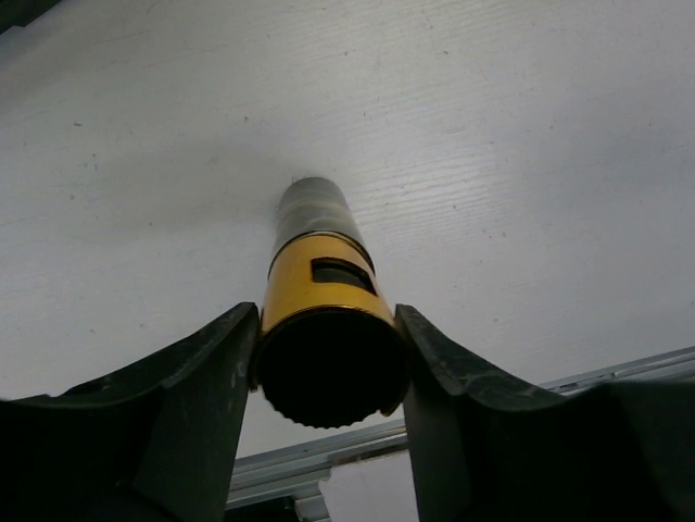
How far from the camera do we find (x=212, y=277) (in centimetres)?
28.1

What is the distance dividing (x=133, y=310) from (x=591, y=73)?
0.326 metres

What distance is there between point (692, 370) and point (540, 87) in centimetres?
27.1

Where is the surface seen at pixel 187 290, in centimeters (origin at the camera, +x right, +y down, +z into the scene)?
(-10.1, 1.7, 28.3)

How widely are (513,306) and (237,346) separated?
24.1 cm

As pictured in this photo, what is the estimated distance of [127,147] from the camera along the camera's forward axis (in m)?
0.247

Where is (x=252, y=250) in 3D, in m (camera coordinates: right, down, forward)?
(-0.056, -0.009, 0.277)

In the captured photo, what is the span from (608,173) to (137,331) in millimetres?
333

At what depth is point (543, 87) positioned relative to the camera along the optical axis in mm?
253

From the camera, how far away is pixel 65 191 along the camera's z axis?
0.253 metres

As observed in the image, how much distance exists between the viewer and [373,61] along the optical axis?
0.241 meters

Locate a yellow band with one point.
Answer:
(319, 287)

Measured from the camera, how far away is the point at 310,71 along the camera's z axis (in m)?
0.240

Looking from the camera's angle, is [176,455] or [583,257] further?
[583,257]

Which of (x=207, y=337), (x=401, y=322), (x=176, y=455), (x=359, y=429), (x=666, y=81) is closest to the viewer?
(x=176, y=455)

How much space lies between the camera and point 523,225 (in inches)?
11.24

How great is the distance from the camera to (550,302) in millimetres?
310

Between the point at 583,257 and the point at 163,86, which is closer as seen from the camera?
the point at 163,86
